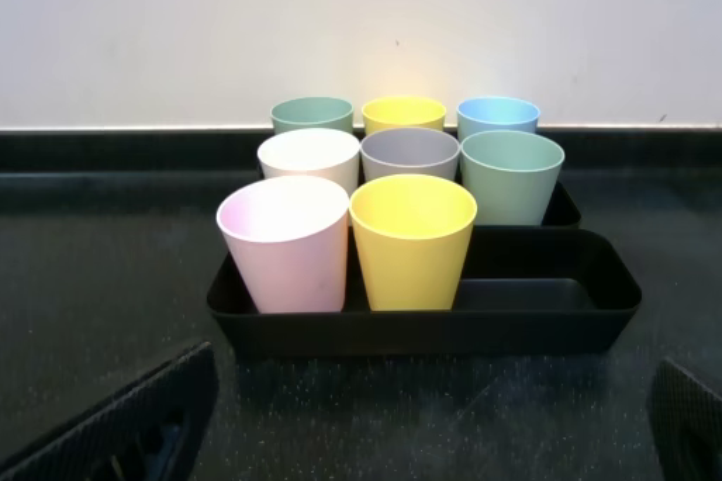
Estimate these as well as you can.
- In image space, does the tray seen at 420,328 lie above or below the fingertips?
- above
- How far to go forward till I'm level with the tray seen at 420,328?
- 0.144 m
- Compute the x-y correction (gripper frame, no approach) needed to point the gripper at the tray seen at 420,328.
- left 0.003 m, then down 0.093 m
